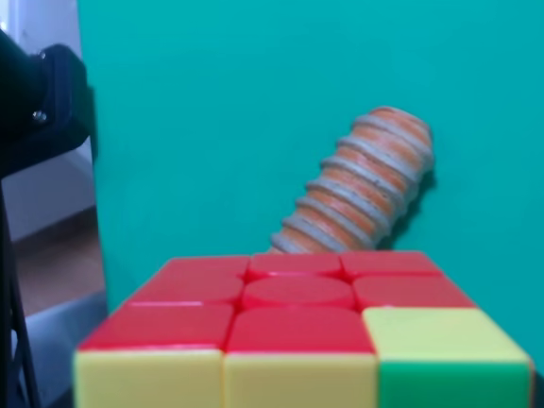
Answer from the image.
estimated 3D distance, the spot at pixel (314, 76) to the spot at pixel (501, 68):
14 cm.
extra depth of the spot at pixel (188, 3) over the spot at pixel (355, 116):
11 cm.
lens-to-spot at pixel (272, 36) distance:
48 cm.
